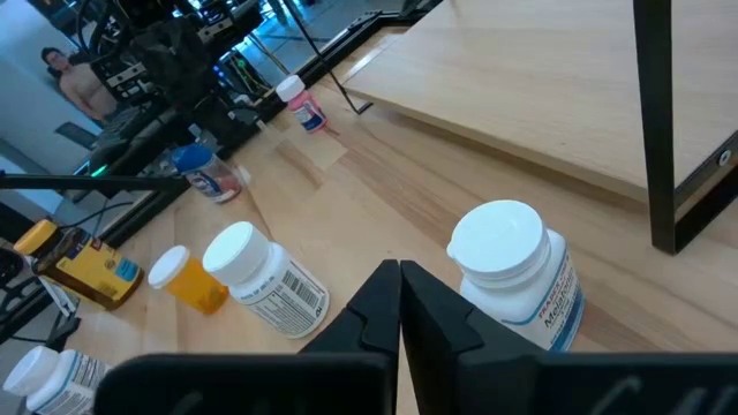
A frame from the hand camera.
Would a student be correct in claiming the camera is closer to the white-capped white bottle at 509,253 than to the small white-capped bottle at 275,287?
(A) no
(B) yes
(B) yes

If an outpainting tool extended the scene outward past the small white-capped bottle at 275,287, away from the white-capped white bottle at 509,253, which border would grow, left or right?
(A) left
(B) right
(A) left

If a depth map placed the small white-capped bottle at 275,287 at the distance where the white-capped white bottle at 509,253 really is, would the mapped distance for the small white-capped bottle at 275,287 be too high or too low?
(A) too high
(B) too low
(B) too low

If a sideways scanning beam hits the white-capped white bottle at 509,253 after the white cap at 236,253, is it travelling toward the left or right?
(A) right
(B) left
(A) right

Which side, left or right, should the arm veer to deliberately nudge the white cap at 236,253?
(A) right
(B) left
(B) left

